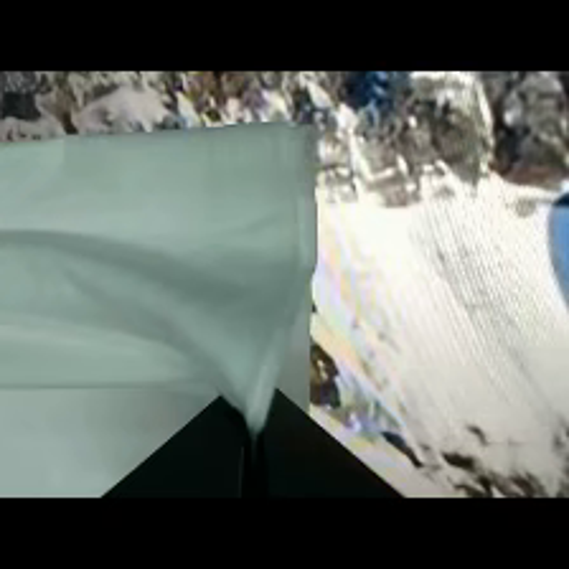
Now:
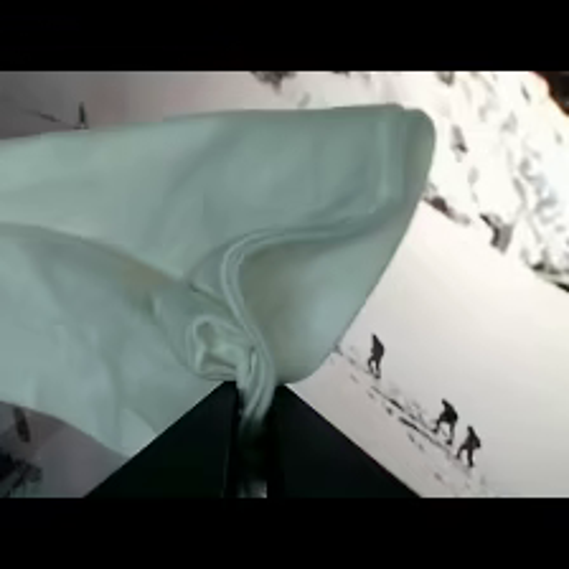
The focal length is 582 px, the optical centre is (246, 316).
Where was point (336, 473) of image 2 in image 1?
on the gripper
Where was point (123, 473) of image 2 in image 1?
on the gripper
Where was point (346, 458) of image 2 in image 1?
on the gripper
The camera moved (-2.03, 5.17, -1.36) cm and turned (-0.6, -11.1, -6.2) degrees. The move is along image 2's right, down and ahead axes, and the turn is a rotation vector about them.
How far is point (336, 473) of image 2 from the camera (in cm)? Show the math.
Match in image 1: it moves with the camera, so can't triangulate
Estimated depth ≈ 13.4 cm
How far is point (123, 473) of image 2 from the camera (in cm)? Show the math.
Match in image 1: it moves with the camera, so can't triangulate
Estimated depth ≈ 13.3 cm
